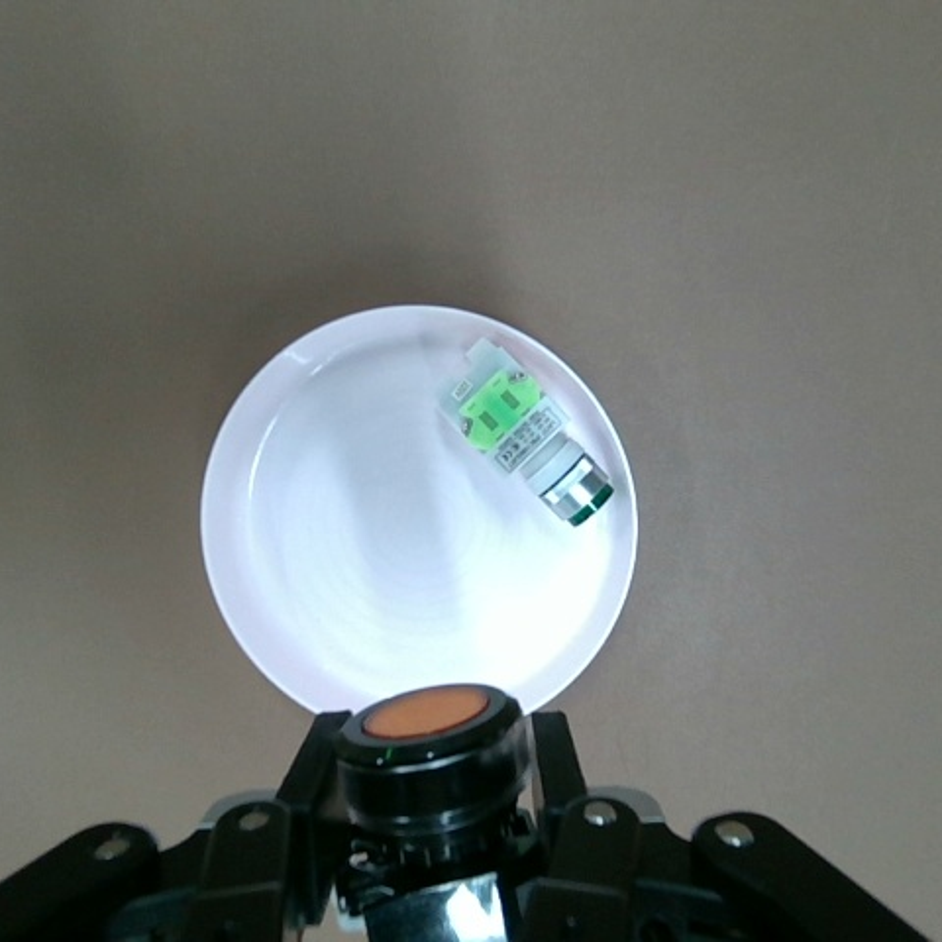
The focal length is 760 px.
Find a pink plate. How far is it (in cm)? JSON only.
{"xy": [348, 530], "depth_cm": 33.5}
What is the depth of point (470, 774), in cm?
12.1
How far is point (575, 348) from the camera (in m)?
0.326
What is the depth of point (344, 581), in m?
0.337
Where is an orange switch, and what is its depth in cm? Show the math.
Pixel: (426, 723)
Opposite edges: (342, 792), (531, 757)
Span in pixels = √((531 − 342)² + (792 − 757)²) = 192 px
True span ≈ 3.3 cm
Distance from the camera = focal length × true span / span in pixels = 760 × 3.3 / 192 = 13.1 cm
